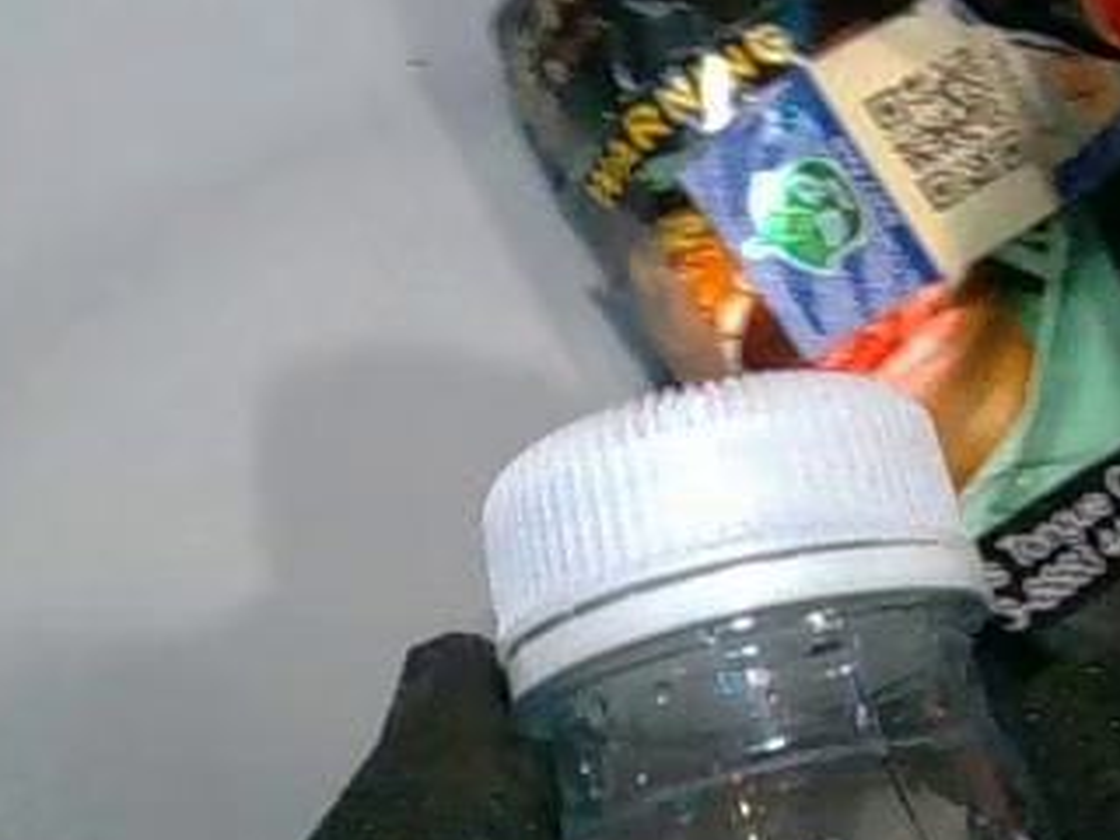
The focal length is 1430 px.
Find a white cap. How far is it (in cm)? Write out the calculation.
Position in the image: (698, 502)
Edges: (489, 564), (944, 466)
Apparent size = sqrt((944 - 489)^2 + (564 - 466)^2) = 465 px
True size ≈ 3.1 cm
Distance = focal length * true size / apparent size = 1430 * 3.1 / 465 = 9.5 cm
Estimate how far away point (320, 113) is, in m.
0.12
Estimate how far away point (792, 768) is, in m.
0.08
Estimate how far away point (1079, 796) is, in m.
0.09
